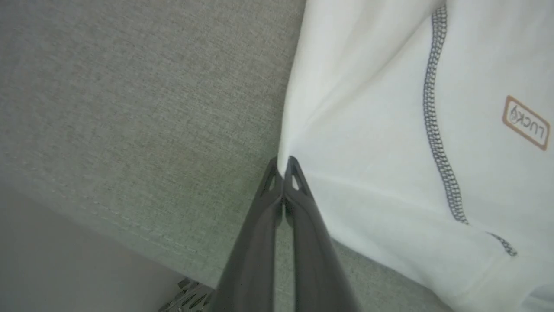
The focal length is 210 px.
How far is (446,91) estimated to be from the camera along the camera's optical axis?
0.137m

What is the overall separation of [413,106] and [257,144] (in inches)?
4.24

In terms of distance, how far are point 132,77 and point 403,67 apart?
182mm

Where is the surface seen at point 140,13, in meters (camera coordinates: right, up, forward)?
(-0.087, 0.087, 0.134)

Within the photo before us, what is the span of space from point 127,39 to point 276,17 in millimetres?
98

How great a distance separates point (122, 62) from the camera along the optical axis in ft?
0.442

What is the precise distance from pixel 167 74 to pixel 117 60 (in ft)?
0.108

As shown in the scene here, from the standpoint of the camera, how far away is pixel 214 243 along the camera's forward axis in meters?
0.131

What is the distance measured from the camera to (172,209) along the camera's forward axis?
12.9 cm

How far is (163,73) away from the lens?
138 mm

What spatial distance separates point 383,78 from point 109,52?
0.183 metres

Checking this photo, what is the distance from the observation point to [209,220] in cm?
13.2

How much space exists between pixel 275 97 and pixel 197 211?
8.8cm

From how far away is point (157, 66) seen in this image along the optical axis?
0.137 m

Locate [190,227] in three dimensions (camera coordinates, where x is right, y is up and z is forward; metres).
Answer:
(-0.052, -0.049, 0.131)

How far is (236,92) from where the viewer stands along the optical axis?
14.2cm

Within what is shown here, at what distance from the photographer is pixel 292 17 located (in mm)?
143

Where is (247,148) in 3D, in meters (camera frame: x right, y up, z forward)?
(-0.018, 0.000, 0.139)
